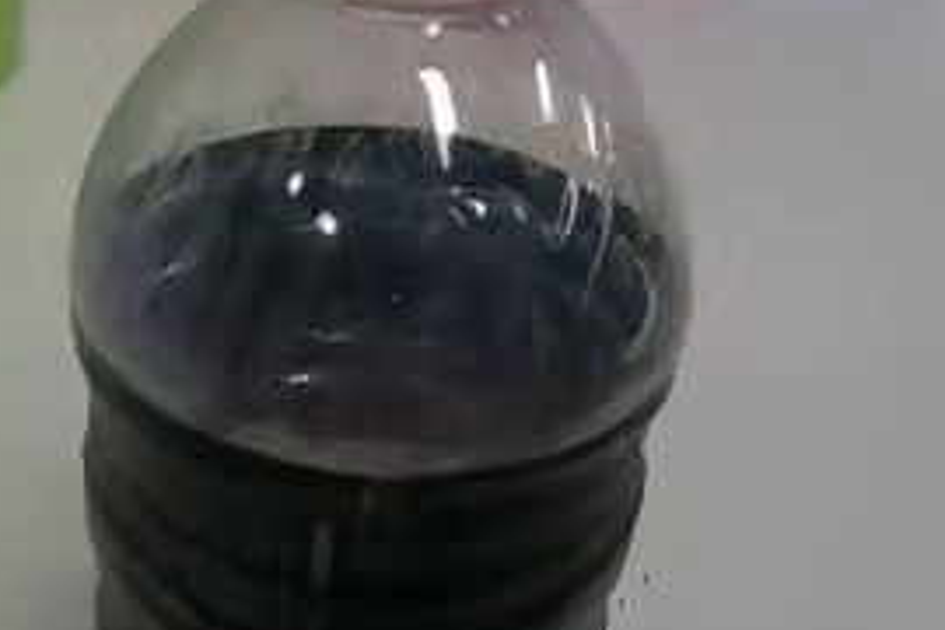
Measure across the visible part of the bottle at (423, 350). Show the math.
True size ≈ 6.3 cm
Edges: (78, 350), (680, 350)
Size in the image = 680 − 78 = 602 px
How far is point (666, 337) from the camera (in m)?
0.142
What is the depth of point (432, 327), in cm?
12.7
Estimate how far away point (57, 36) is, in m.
0.471
